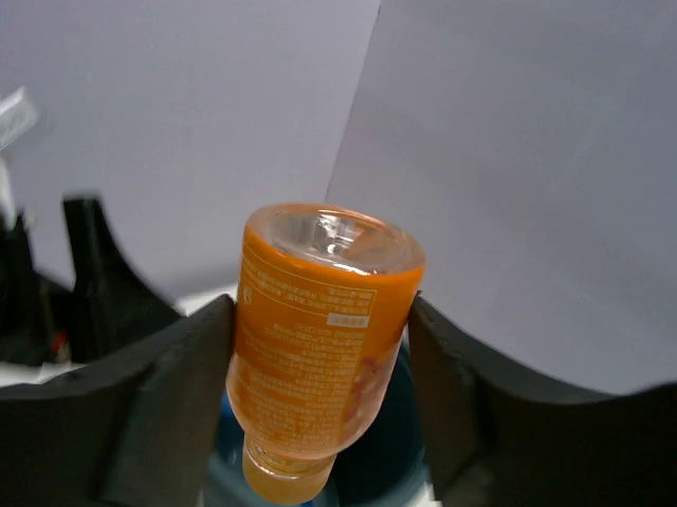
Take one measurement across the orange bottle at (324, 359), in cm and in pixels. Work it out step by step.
Real size ≈ 5.4 cm
Edges: (235, 332), (390, 380)
Apparent size = √((390 − 235)² + (380 − 332)²) = 162 px
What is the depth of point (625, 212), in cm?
46.5
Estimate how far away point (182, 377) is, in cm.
9.7
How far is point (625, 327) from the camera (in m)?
0.49
